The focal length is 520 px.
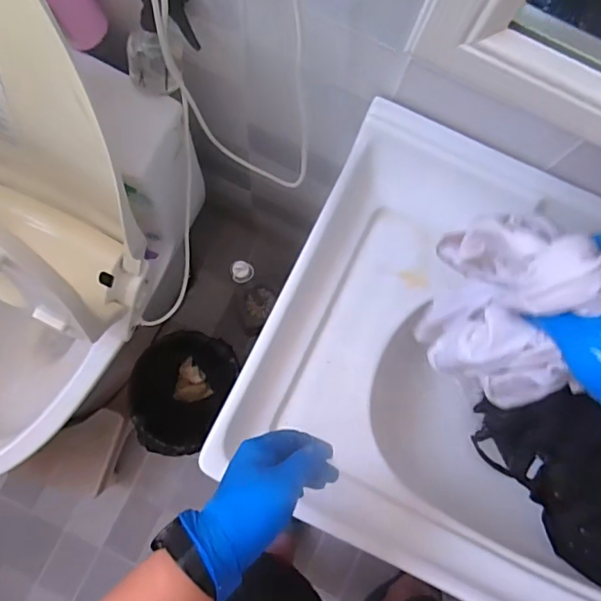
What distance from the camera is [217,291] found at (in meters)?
1.567

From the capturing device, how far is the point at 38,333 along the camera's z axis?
1.171 m

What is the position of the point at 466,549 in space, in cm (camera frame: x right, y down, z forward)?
(19.7, 29.6, 61.7)

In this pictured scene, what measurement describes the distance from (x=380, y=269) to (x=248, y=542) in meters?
0.382

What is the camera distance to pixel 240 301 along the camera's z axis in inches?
52.56

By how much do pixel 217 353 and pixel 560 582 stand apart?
78.7 centimetres

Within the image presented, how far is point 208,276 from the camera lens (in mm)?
1545

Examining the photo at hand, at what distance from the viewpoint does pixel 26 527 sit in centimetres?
132.4

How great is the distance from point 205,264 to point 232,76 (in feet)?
2.652

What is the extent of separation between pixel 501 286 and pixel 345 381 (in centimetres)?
24.3

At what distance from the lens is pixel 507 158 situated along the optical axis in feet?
2.113

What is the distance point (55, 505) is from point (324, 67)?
1274 millimetres

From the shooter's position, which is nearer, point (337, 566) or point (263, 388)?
point (263, 388)

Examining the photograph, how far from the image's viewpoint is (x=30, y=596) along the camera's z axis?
132.8 centimetres

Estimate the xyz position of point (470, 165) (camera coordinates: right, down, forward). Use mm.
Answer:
(205, -163, 648)

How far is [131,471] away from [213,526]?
41.92 inches

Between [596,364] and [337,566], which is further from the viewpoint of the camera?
[337,566]

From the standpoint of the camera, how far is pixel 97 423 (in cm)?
129.4

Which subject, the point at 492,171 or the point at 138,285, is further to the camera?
the point at 138,285

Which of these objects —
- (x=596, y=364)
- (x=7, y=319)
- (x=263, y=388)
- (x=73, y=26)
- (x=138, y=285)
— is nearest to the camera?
(x=596, y=364)

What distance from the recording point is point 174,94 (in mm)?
763

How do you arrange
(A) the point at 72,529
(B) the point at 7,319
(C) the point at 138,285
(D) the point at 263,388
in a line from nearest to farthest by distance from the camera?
(D) the point at 263,388
(C) the point at 138,285
(B) the point at 7,319
(A) the point at 72,529

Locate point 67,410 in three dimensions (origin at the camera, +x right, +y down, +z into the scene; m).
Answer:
(-0.455, 0.214, 0.994)
